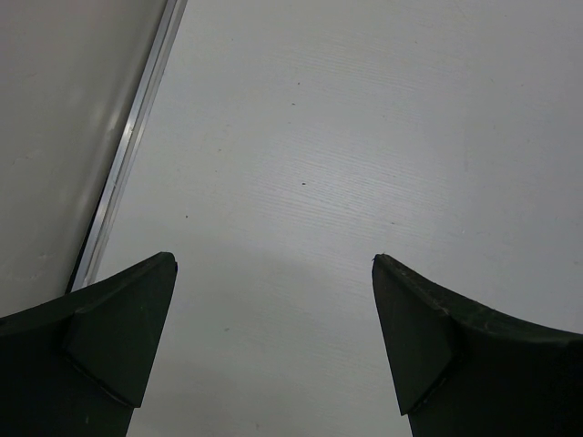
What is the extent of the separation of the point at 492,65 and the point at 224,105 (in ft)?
1.066

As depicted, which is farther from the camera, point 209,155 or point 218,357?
point 209,155

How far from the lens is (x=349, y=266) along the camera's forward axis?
396 mm

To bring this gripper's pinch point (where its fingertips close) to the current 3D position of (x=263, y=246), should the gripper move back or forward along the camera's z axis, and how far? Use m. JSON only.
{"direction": "forward", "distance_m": 0.247}

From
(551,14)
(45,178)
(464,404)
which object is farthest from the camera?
(551,14)

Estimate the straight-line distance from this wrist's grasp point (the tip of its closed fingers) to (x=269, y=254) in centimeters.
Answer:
24.7

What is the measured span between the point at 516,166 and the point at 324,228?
0.773ft

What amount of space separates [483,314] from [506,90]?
442 millimetres

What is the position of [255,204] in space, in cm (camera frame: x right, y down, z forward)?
(-3.3, -2.0, 40.2)

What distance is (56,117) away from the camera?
34.9cm

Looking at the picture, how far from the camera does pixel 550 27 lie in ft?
1.424

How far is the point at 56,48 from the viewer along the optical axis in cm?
32.6

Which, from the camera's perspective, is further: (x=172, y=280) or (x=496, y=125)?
(x=496, y=125)

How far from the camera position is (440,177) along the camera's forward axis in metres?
0.409

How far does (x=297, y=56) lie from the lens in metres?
0.424

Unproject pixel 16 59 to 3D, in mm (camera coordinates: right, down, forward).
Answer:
(-219, -133, 289)

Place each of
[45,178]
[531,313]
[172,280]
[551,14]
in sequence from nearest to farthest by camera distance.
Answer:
[172,280]
[45,178]
[531,313]
[551,14]

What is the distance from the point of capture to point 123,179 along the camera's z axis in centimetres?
40.9

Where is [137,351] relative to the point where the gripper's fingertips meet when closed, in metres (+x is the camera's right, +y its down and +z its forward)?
(-0.042, 0.025, -0.035)

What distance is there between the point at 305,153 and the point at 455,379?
0.353m

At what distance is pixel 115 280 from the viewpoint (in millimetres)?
108

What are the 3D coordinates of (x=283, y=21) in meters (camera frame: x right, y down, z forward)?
(-0.001, -0.242, 0.429)

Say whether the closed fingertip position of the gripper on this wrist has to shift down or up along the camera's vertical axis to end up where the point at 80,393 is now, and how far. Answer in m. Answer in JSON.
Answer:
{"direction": "down", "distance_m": 0.024}

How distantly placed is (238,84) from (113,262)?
0.248 metres

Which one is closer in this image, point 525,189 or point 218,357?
point 218,357

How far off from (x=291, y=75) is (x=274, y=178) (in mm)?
127

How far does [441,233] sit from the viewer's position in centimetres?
40.2
